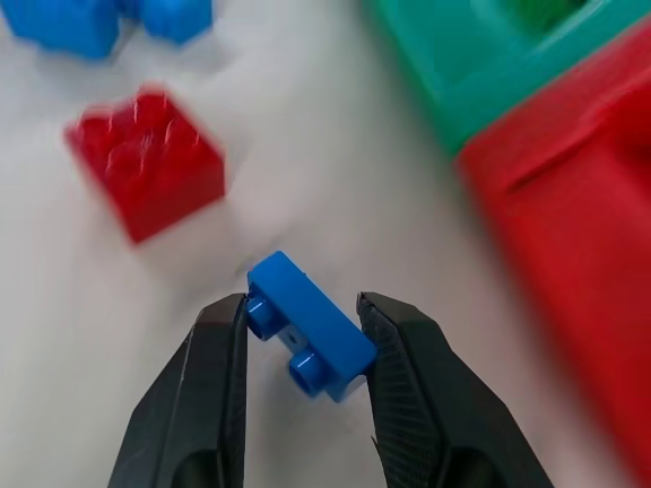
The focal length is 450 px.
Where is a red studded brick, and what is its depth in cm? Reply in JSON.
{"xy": [149, 159], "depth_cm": 11.3}
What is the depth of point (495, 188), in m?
0.11
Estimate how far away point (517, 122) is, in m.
0.10
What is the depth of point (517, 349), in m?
0.12
